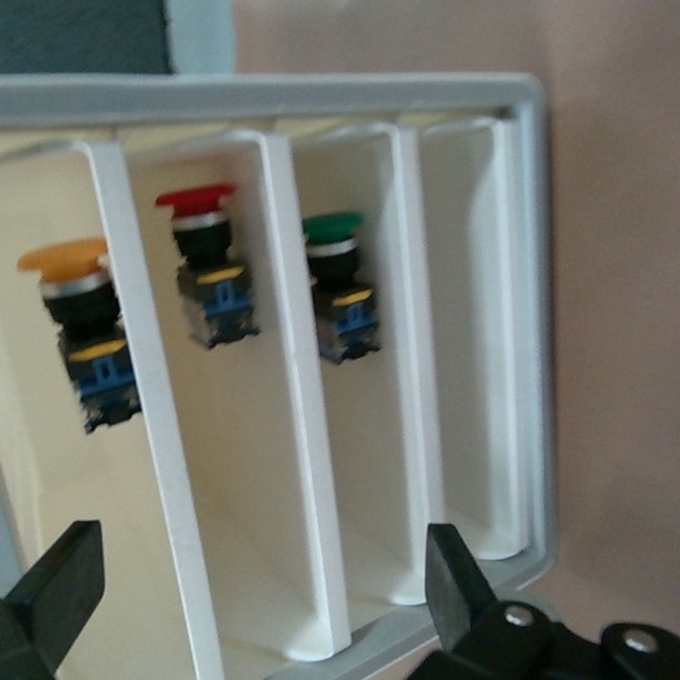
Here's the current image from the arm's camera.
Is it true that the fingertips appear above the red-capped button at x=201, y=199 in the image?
no
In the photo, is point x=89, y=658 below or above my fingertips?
below
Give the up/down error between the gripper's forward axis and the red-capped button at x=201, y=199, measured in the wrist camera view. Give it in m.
0.12 up
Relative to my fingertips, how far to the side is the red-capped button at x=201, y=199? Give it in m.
0.04 left
